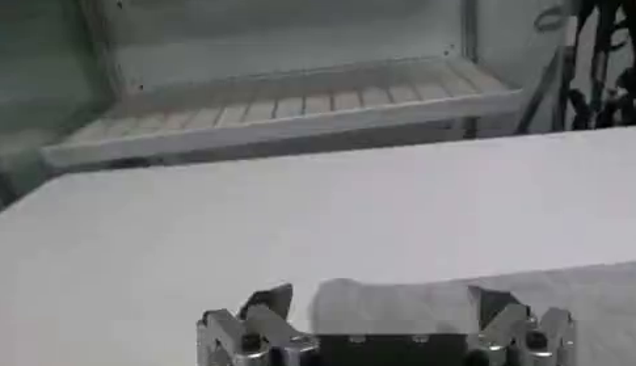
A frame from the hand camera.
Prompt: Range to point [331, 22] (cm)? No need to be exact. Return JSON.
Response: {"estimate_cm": 109}

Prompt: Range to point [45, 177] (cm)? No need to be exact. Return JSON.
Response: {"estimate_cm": 84}

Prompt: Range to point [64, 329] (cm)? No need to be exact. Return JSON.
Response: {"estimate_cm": 27}

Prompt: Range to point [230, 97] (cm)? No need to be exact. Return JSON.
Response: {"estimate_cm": 100}

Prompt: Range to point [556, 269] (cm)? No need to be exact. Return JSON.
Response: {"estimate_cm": 26}

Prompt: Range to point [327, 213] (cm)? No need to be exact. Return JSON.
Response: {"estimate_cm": 36}

